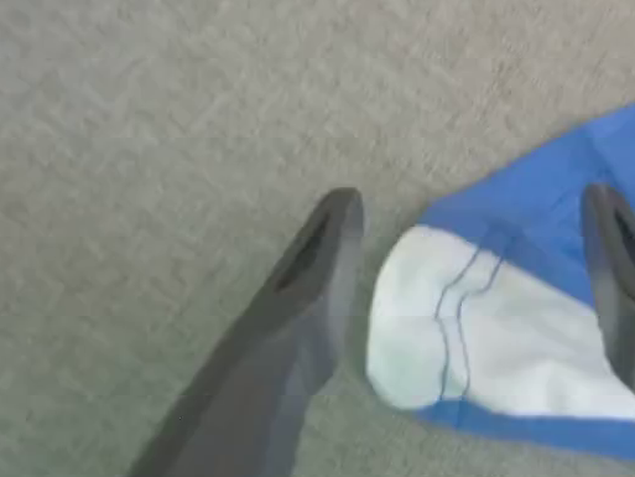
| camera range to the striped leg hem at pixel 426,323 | 12.4 centimeters |
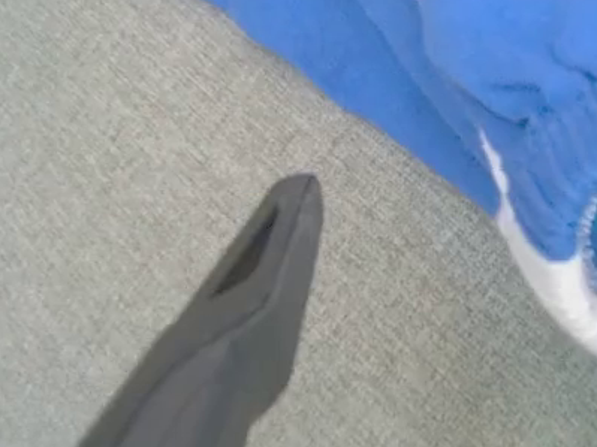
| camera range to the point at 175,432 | 7.3 centimeters |
